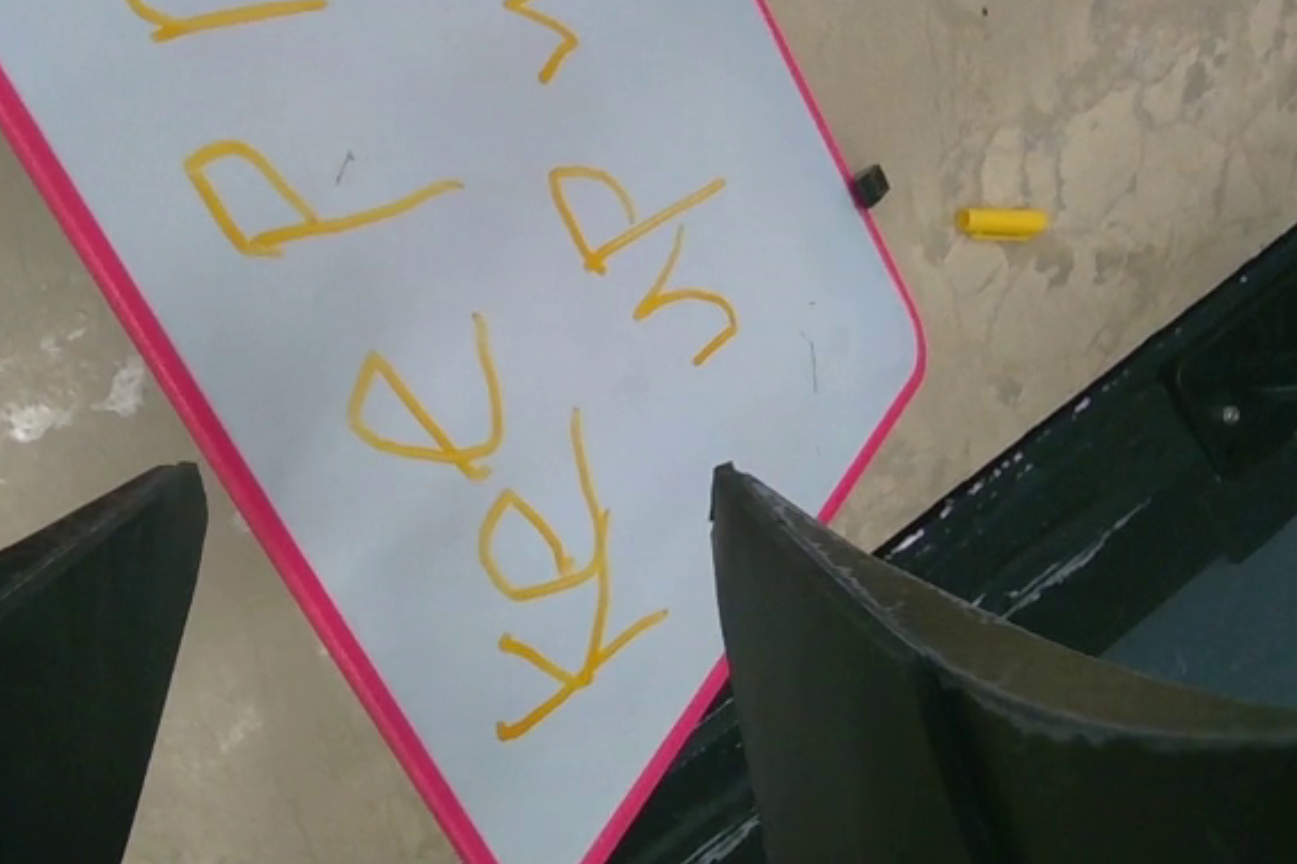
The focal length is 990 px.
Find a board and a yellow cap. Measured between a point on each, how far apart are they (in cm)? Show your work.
Board: at (356, 26), depth ~ 26.0 cm
Yellow cap: at (997, 225), depth ~ 45.6 cm
Offset across the image ~ 27.1 cm
Depth offset = 45.6 - 26.0 = 19.6 cm
Distance = sqrt(offset across the image**2 + depth offset**2) = sqrt(27.1**2 + 19.6**2) = 33.4 cm
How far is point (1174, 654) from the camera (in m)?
0.50
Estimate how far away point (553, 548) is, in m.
0.26
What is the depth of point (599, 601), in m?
0.27
